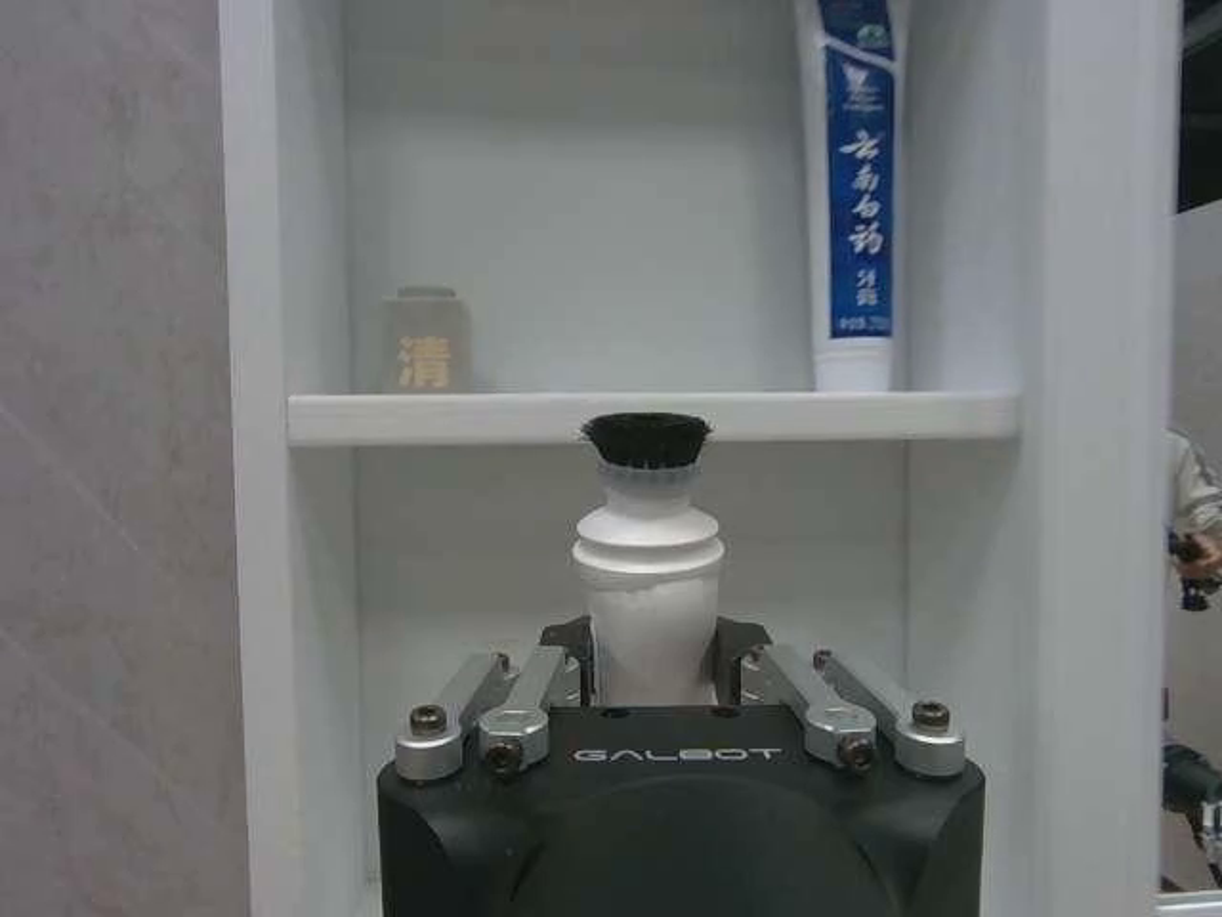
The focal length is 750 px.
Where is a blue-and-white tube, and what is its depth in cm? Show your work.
Location: (850, 39)
Opposite edges: (808, 195), (898, 195)
Span in pixels = 898 - 808 = 90 px
Physical span ≈ 3.7 cm
Distance from the camera = focal length · physical span / span in pixels = 750 · 3.7 / 90 = 30.8 cm
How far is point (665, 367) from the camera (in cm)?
35.0
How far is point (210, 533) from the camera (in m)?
0.339
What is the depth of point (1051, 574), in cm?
25.9
